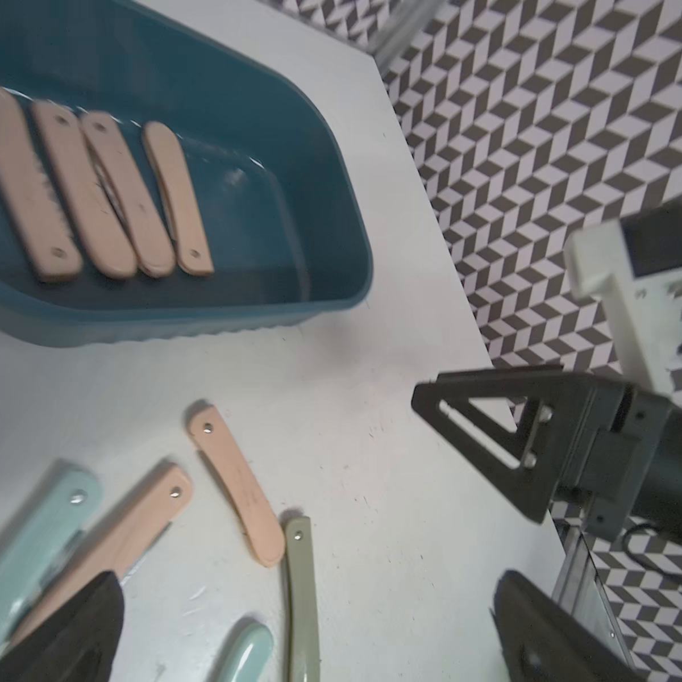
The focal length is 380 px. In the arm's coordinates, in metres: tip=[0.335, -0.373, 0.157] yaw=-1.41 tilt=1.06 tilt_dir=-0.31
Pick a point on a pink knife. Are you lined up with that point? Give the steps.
Pink knife: pixel (121, 541)
Spot straight below the gripper: (127, 564)
Gap right in the picture ≈ -0.004 m
Gap up in the picture ≈ 0.010 m
Picture right, in the arm's axes = (cos(yaw), sin(yaw)) = (cos(-1.41), sin(-1.41)) = (0.160, -0.987)
Picture up, in the arm's axes = (-sin(yaw), cos(yaw)) = (0.987, 0.160)
Move = gap right × picture right + gap up × picture up = -0.004 × (0.160, -0.987) + 0.010 × (0.987, 0.160) = (0.009, 0.006) m
New position = tip + move = (0.335, -0.373) + (0.009, 0.006) = (0.344, -0.367) m
Distance to move = √(0.009² + 0.006²) = 0.011 m
Lined up (within 0.02 m)? 0.011 < 0.02, so yes
